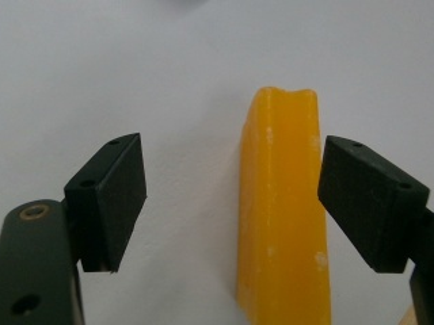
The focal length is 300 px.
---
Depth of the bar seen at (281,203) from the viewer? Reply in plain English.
The bar seen at (281,203) has a depth from the camera of 12.6 centimetres.

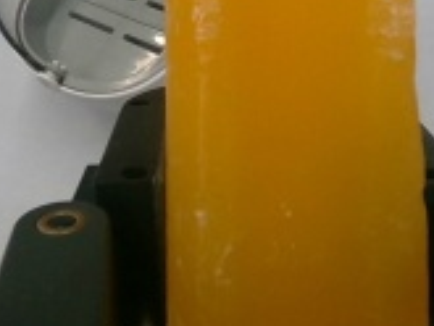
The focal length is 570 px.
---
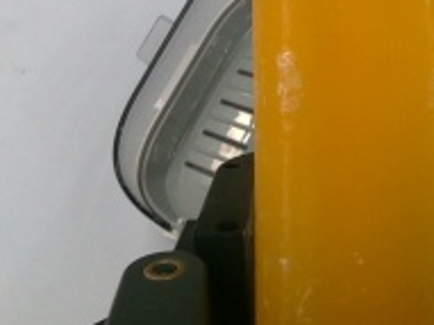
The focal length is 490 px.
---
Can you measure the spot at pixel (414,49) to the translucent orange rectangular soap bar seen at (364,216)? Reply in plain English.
Between the spot at pixel (414,49) and the translucent orange rectangular soap bar seen at (364,216), the distance is 2.8 centimetres.

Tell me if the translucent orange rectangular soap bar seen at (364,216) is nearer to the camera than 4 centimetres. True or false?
false

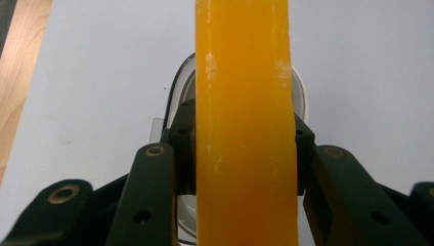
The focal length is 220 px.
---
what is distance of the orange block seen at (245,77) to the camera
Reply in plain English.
The orange block seen at (245,77) is at a depth of 7.6 centimetres.

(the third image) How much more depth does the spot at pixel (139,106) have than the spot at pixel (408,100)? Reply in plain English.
The extra depth of the spot at pixel (139,106) over the spot at pixel (408,100) is 13.3 centimetres.

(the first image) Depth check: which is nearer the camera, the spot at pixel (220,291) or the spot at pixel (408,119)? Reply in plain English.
Of the spot at pixel (220,291) and the spot at pixel (408,119), the shallower in depth is the spot at pixel (220,291).

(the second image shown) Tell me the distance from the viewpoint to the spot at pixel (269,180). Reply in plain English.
The range from the camera to the spot at pixel (269,180) is 7.4 centimetres.

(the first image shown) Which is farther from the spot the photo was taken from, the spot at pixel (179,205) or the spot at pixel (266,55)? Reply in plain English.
Seen from the camera, of the spot at pixel (179,205) and the spot at pixel (266,55) the further one is the spot at pixel (266,55).

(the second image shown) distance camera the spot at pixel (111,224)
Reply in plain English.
The camera is separated from the spot at pixel (111,224) by 8.4 centimetres.

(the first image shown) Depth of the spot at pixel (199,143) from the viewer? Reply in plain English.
Measured from the camera, the spot at pixel (199,143) is 19.8 centimetres away.

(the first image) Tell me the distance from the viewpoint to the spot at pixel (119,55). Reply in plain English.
In camera coordinates, the spot at pixel (119,55) has a depth of 21.3 centimetres.

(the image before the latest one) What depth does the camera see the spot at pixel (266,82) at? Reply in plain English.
As far as I can tell, the spot at pixel (266,82) is 7.9 centimetres from the camera.

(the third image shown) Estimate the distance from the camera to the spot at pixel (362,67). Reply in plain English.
In camera coordinates, the spot at pixel (362,67) has a depth of 7.6 centimetres.

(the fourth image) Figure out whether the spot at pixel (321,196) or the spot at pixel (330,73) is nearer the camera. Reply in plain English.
Looking at the spot at pixel (330,73) and the spot at pixel (321,196), what sits nearer the lens is the spot at pixel (321,196).

